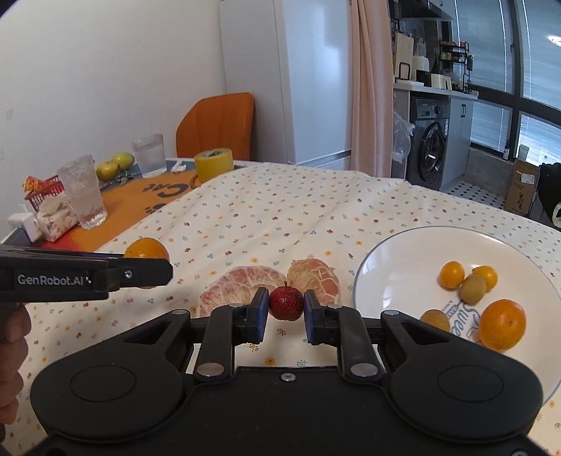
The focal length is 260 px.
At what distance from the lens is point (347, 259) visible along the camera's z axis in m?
0.269

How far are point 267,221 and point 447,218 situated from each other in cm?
26.2

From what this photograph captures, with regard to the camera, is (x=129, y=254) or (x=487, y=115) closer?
(x=129, y=254)

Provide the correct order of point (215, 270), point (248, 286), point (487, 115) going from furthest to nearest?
point (487, 115) > point (215, 270) > point (248, 286)

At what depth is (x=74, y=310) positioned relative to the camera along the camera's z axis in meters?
0.220

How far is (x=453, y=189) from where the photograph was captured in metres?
2.038

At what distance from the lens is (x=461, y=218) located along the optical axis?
33.0 centimetres

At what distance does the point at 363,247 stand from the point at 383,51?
1.107 metres

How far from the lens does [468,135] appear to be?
194.6 cm

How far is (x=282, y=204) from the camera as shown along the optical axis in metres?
0.391

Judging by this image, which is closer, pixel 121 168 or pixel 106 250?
pixel 106 250

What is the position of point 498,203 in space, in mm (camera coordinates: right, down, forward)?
(1906, -258, 1790)

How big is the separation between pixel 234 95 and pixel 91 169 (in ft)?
2.849

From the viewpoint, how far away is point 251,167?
531mm

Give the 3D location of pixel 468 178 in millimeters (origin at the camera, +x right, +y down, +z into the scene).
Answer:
(1841, -545, 2169)

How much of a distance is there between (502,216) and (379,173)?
948 millimetres

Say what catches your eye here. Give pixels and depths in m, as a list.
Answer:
- pale pink curtain (372, 88): 0.996 m
- plain white wall (105, 70): 0.801 m

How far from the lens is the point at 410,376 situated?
50 mm
